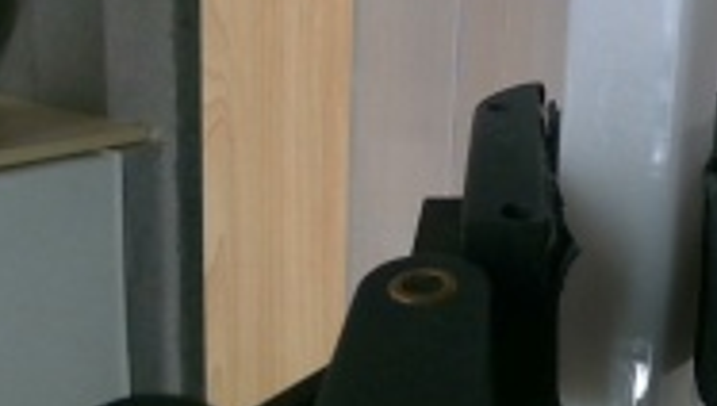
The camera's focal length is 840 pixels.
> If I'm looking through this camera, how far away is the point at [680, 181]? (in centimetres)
roughly 8 cm
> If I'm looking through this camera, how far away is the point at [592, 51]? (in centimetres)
roughly 9 cm
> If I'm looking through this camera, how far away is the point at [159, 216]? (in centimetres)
roughly 161 cm
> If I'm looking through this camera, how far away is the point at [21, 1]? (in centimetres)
roughly 180 cm
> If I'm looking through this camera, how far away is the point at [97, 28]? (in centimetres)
roughly 165 cm
